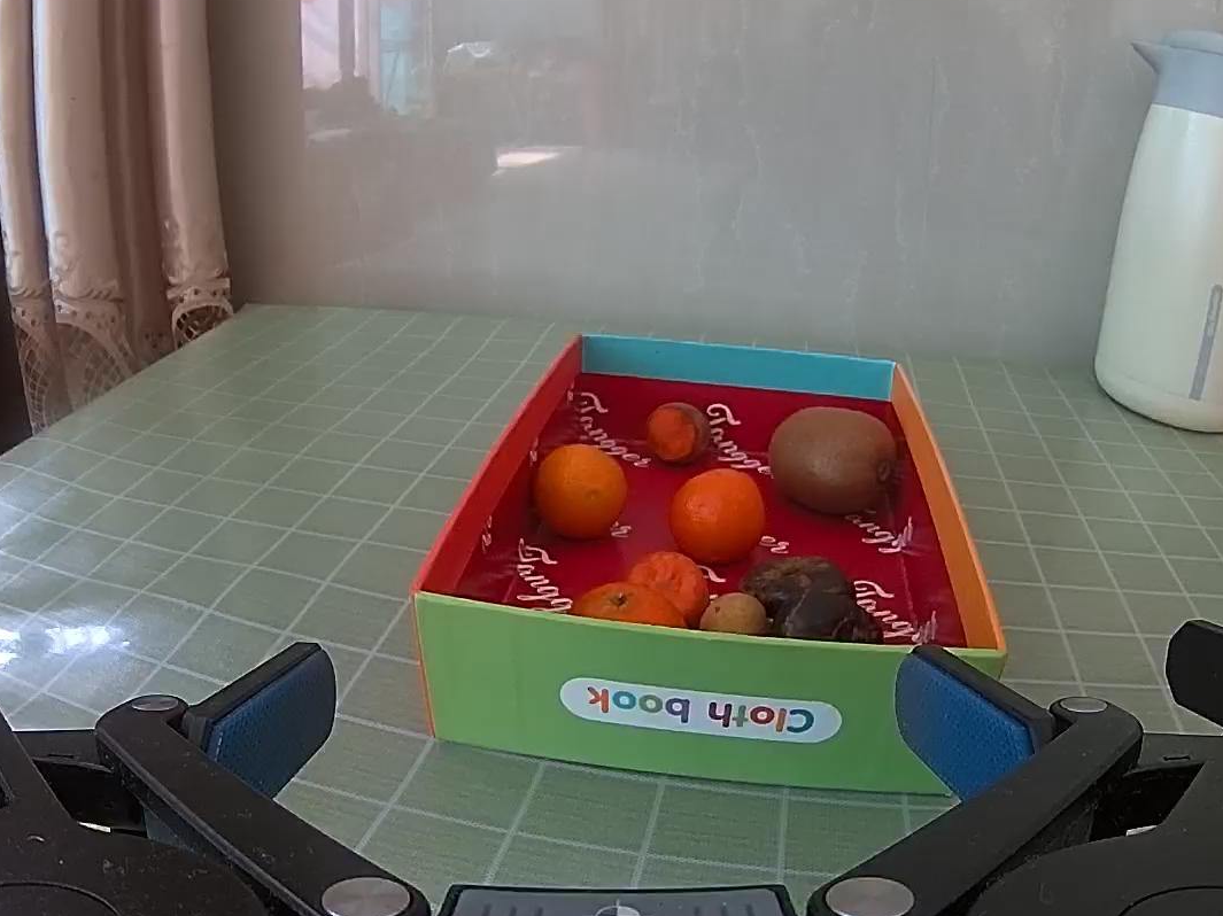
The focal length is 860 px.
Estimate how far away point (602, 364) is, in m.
0.435
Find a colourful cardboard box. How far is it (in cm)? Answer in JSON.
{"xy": [689, 715], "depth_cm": 22.7}
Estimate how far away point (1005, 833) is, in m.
0.067
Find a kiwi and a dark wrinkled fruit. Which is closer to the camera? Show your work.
Kiwi: at (833, 457), depth ≈ 36.5 cm
Dark wrinkled fruit: at (812, 605), depth ≈ 26.1 cm
Depths: 26.1 < 36.5
Closer: dark wrinkled fruit
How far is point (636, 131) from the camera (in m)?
0.617
